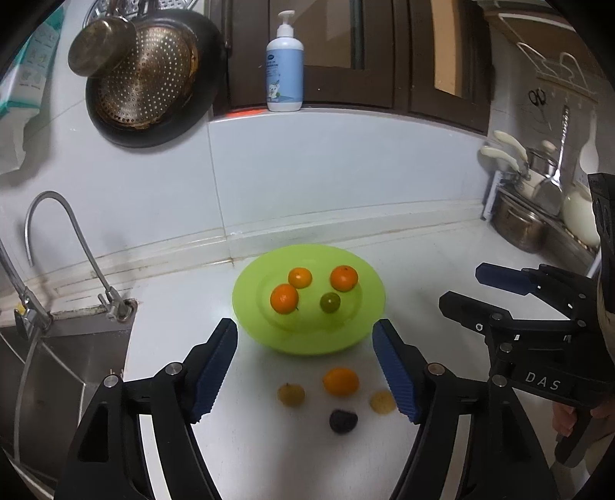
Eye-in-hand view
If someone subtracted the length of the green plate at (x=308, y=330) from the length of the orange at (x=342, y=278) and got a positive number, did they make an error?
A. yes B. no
A

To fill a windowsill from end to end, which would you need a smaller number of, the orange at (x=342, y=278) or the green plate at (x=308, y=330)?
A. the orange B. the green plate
B

